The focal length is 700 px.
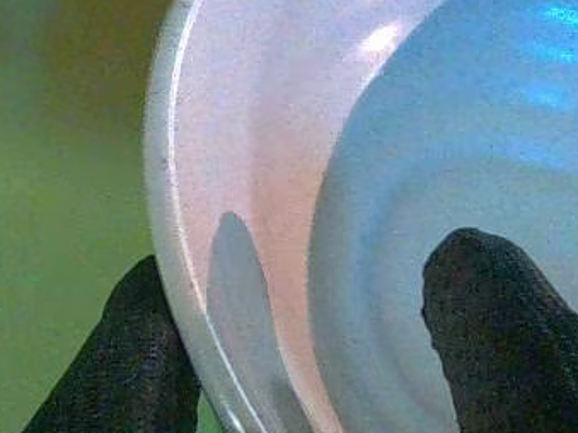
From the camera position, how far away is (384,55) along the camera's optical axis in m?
0.146

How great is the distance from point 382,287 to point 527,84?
6.0cm

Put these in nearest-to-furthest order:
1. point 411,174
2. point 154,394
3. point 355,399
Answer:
point 154,394, point 355,399, point 411,174

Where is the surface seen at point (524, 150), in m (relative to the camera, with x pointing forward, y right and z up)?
(0.158, 0.052, 0.014)

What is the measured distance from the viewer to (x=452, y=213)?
0.149 meters

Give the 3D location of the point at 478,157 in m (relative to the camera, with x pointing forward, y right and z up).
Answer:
(0.154, 0.041, 0.012)

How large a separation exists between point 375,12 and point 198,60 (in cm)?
5.8

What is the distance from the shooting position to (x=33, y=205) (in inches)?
5.48

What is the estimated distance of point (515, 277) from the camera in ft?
0.277

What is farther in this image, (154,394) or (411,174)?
(411,174)

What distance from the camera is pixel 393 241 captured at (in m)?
0.140

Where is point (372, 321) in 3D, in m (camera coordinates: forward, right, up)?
(0.130, 0.015, -0.020)

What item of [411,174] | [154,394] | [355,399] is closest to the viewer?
[154,394]

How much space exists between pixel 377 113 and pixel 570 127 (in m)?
0.048

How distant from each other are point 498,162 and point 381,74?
0.112 ft

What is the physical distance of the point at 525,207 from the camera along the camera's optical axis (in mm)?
158

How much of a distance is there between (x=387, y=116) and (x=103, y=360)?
9.1cm

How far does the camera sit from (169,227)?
0.082 metres

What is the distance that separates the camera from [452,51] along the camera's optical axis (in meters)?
0.154

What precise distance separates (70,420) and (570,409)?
0.159 feet

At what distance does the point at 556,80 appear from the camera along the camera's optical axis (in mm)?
160

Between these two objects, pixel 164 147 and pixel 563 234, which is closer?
pixel 164 147

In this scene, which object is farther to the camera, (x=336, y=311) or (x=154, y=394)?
(x=336, y=311)
